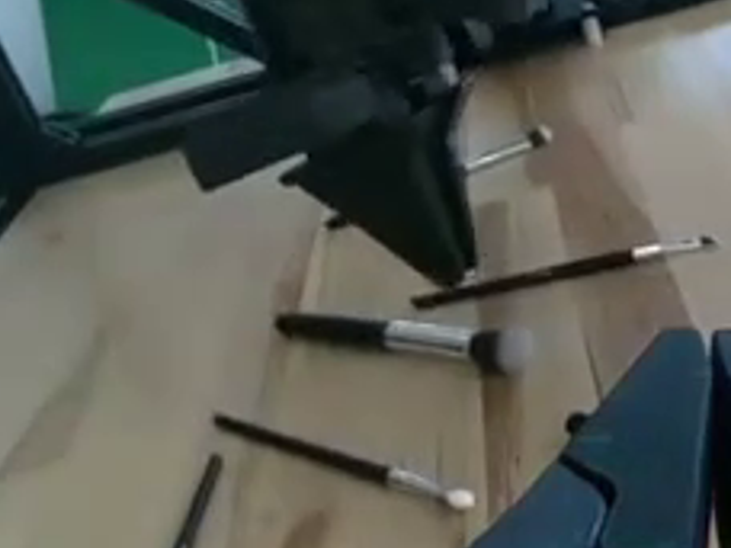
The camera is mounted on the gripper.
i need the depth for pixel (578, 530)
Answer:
approx. 6.5 cm
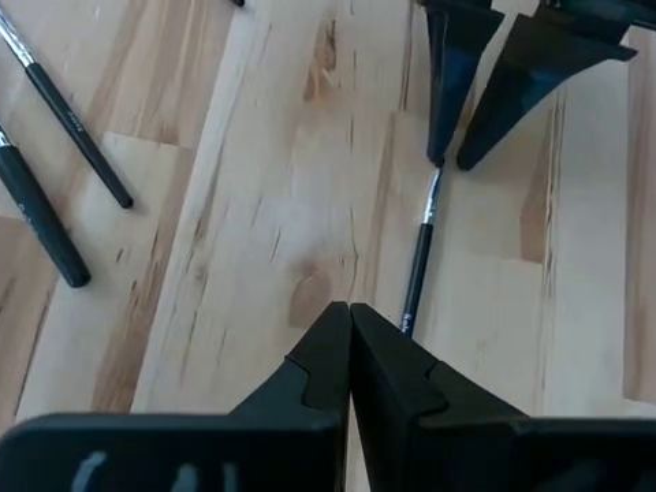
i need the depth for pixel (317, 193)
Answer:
approx. 21.1 cm
